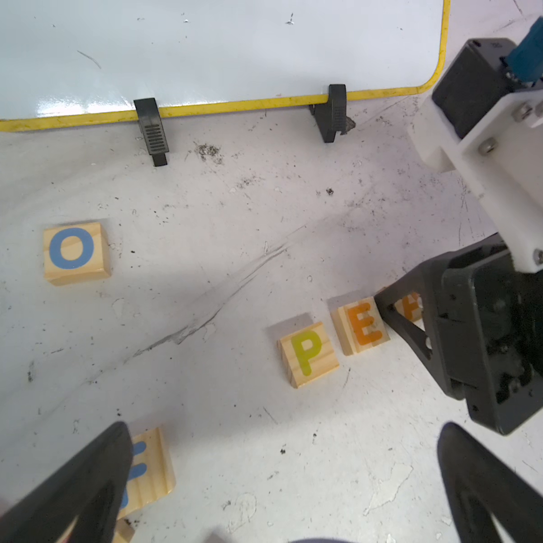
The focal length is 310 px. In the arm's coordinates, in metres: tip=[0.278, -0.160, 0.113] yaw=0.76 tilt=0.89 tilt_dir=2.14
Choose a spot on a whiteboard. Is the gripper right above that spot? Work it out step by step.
Whiteboard: at (26, 59)
Going straight down, the gripper lands at: (252, 423)
Error right in the picture ≈ -0.146 m
Error up in the picture ≈ 0.182 m
Picture right, in the arm's axes = (cos(yaw), sin(yaw)) = (cos(0.76), sin(0.76)) = (0.725, 0.689)
Picture up, in the arm's axes = (-sin(yaw), cos(yaw)) = (-0.689, 0.725)
Move = error right · picture right + error up · picture up = -0.146 · (0.725, 0.689) + 0.182 · (-0.689, 0.725) = (-0.231, 0.031) m
New position = tip + move = (0.278, -0.160) + (-0.231, 0.031) = (0.047, -0.129) m
Length of the move = √((-0.231)² + 0.031²) = 0.233 m
Lined up (within 0.02 m)? 0.233 ≥ 0.02, so no
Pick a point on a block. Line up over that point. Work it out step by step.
Block: at (77, 244)
Going straight down, the gripper lands at: (252, 423)
Error right in the picture ≈ -0.109 m
Error up in the picture ≈ 0.091 m
Picture right, in the arm's axes = (cos(yaw), sin(yaw)) = (cos(0.76), sin(0.76)) = (0.725, 0.689)
Picture up, in the arm's axes = (-sin(yaw), cos(yaw)) = (-0.689, 0.725)
Move = error right · picture right + error up · picture up = -0.109 · (0.725, 0.689) + 0.091 · (-0.689, 0.725) = (-0.142, -0.009) m
New position = tip + move = (0.278, -0.160) + (-0.142, -0.009) = (0.136, -0.169) m
Length of the move = √((-0.142)² + (-0.009)²) = 0.142 m
Already lined up (within 0.02 m)? 0.142 ≥ 0.02, so no
